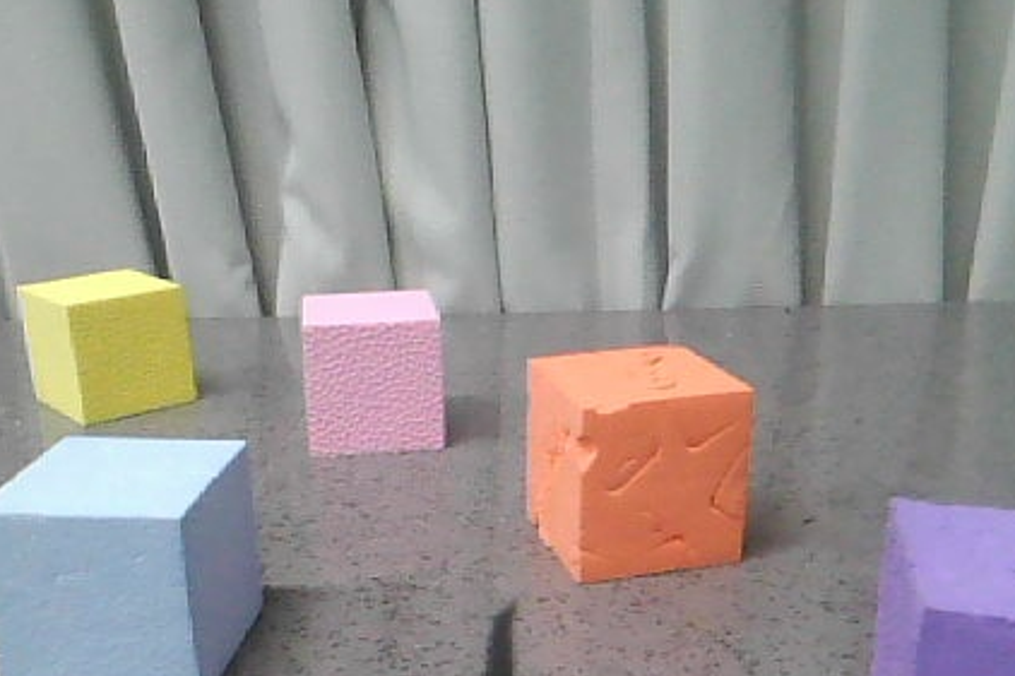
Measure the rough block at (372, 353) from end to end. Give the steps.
Actual size ~ 7.2 cm
Edges: (369, 294), (377, 450)
Apparent size = sqrt((377 - 369)**2 + (450 - 294)**2) = 156 px
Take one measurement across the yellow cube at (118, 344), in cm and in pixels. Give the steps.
Actual size ~ 8.2 cm
Edges: (29, 359), (188, 333)
Apparent size = sqrt((188 - 29)**2 + (359 - 333)**2) = 161 px
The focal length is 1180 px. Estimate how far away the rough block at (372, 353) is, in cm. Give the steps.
Depth = focal length * actual size / apparent size = 1180 * 7.2 / 156 = 54.5 cm
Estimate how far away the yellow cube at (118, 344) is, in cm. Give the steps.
Depth = focal length * actual size / apparent size = 1180 * 8.2 / 161 = 60.1 cm
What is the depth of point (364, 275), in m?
0.768
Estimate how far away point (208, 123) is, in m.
0.745
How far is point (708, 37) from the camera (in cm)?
69.8
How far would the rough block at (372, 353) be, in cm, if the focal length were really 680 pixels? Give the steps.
Depth = focal length * actual size / apparent size = 680 * 7.2 / 156 = 31.4 cm
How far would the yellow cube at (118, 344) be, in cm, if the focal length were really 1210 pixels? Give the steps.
Depth = focal length * actual size / apparent size = 1210 * 8.2 / 161 = 61.6 cm
